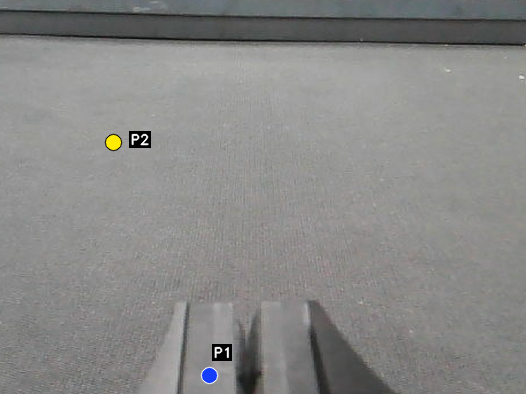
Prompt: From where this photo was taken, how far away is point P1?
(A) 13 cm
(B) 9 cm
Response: (B)

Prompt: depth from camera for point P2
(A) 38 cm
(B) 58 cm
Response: (B)

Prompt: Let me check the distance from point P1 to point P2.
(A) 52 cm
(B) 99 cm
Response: (A)

